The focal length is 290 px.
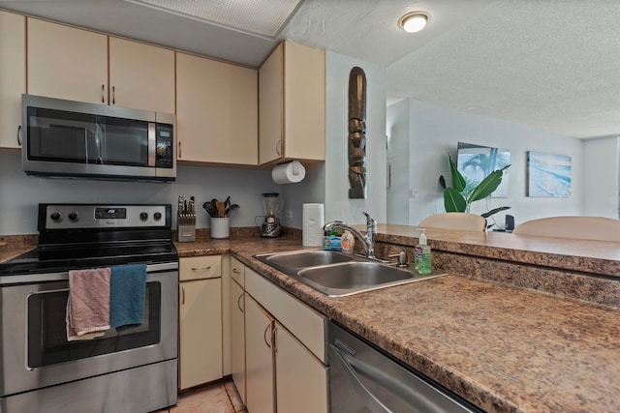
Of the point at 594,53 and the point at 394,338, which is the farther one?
the point at 594,53

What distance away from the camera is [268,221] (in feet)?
7.64

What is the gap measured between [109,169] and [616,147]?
8.24 metres

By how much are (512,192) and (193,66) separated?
198 inches

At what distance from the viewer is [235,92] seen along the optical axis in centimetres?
217

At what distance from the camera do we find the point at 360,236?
4.91 ft

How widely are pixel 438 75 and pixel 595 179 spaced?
18.3ft

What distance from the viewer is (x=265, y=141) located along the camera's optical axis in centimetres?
210

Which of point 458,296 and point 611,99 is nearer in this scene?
point 458,296

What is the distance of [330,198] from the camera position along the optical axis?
6.59 feet

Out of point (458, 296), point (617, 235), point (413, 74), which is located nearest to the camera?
point (458, 296)

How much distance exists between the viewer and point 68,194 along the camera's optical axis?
1.92 metres

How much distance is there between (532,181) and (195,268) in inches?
221

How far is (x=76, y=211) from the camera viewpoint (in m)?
1.80

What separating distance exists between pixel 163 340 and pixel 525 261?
1737 mm

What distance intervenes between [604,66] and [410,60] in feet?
6.27

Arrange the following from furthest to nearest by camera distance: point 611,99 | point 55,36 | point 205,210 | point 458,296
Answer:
point 611,99, point 205,210, point 55,36, point 458,296

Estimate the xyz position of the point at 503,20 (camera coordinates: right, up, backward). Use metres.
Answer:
(1.30, 1.25, -1.92)

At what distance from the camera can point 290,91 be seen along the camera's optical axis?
187 cm

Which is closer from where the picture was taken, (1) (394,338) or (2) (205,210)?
(1) (394,338)

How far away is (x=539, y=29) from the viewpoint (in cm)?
203

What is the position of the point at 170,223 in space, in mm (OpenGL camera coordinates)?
(-997, -125, -2055)

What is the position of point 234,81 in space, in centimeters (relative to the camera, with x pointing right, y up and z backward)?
(-57, 94, -216)
